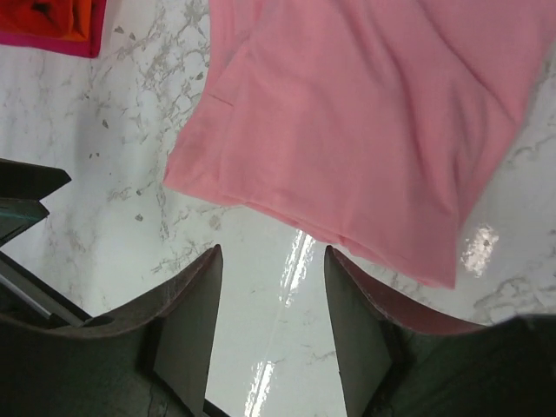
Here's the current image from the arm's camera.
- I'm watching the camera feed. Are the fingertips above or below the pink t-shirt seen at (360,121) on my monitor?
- below
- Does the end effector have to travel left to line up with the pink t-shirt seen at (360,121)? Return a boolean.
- false
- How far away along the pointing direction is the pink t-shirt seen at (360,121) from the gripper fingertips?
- roughly 10.5 centimeters
